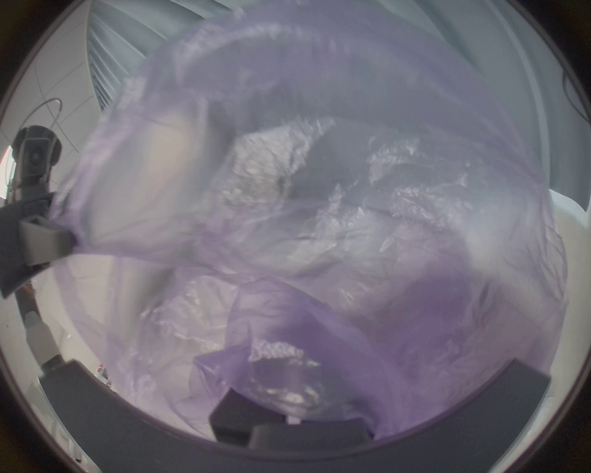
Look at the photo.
| viewer distance to pixel [367, 133] | 25.9 centimetres |
